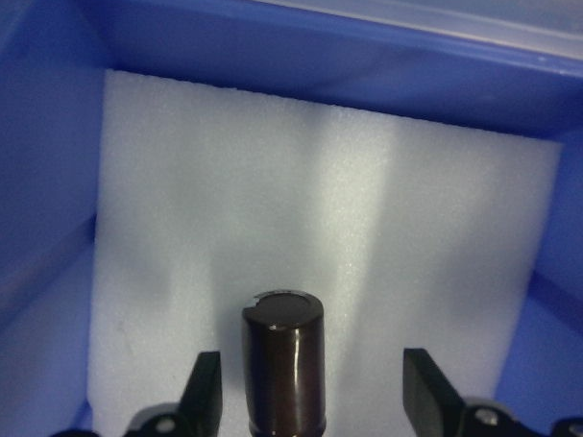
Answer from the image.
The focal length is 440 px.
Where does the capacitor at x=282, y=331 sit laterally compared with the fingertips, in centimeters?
1.0 cm left.
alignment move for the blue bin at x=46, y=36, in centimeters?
7.4 cm left and 10.8 cm up.
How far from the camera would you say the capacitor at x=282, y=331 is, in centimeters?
15.7 cm.
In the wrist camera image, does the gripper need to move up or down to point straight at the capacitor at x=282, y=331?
Up.
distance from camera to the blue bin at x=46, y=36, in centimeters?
11.8 cm.
